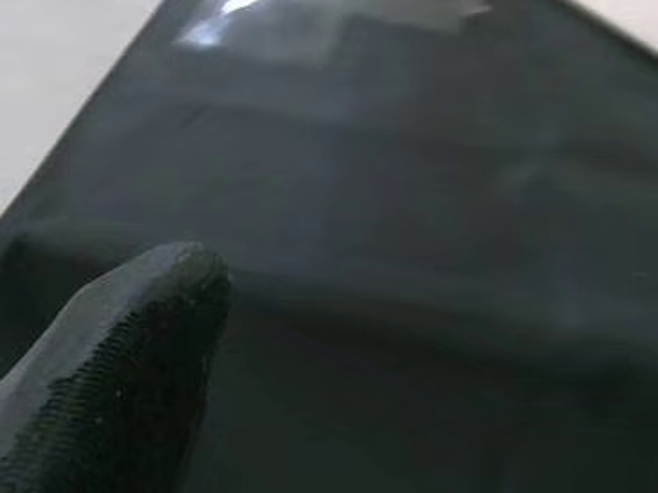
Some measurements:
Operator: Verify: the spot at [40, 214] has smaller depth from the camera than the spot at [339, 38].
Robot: Yes.
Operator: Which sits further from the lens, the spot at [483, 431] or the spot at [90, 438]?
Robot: The spot at [483, 431].
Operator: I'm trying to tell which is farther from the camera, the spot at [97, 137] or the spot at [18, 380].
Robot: The spot at [97, 137].
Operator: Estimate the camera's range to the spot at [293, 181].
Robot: 23.6 cm.
